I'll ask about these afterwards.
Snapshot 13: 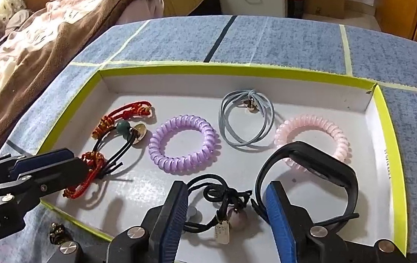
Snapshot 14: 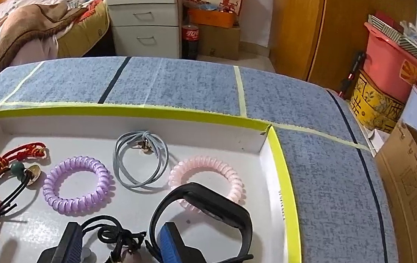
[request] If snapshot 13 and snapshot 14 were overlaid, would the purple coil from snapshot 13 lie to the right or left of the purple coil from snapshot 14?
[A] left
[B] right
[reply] [B]
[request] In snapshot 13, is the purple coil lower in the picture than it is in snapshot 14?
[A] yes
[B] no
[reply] [B]
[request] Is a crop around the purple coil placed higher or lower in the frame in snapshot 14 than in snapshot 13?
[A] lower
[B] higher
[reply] [A]
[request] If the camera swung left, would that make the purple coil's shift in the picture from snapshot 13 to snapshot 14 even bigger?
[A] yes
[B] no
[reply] [B]
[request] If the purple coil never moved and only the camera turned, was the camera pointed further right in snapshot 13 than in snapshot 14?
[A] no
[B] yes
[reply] [A]
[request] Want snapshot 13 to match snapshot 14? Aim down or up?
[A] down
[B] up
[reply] [B]
